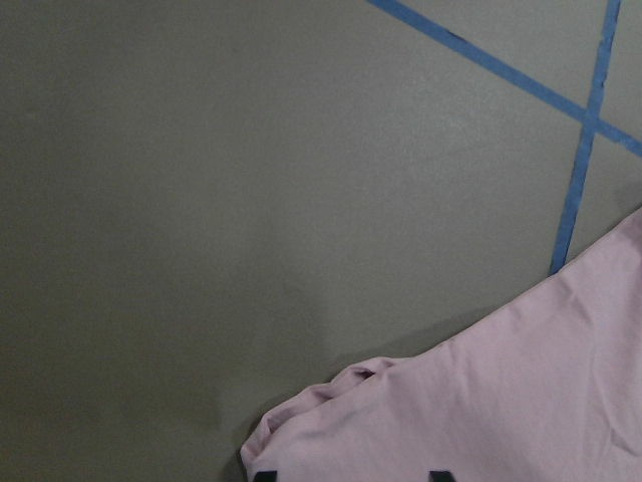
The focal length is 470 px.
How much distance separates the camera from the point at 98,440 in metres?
0.178

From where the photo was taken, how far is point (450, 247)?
0.235m

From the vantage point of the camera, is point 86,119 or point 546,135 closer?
point 86,119

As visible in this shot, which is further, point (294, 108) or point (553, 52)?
point (553, 52)

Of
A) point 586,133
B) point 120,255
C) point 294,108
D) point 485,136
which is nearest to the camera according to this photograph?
point 120,255

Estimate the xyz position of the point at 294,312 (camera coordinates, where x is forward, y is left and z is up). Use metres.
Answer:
(0.207, 0.012, -0.031)

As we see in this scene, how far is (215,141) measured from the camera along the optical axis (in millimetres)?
209

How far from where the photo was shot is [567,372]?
242 mm

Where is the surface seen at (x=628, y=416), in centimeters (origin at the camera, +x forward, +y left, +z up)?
(24.9, -16.5, -9.3)

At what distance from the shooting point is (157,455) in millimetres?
183

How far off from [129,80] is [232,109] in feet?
0.147

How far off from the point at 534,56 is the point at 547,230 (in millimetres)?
103

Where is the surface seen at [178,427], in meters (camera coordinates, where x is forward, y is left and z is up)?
(0.187, 0.057, -0.073)

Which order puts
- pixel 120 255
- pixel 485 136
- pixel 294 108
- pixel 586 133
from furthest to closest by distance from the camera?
pixel 586 133 > pixel 485 136 > pixel 294 108 > pixel 120 255

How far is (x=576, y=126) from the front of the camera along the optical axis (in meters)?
0.272

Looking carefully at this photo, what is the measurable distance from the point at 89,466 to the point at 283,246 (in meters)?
0.114

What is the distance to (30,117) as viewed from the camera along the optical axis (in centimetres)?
18.9

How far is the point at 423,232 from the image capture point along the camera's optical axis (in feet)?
0.761

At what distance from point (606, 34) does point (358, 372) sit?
263mm

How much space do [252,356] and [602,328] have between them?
0.190 meters

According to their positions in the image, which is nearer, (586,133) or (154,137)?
(154,137)

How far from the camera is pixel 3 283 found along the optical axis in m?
0.178

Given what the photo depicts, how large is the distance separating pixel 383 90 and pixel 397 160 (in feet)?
0.121
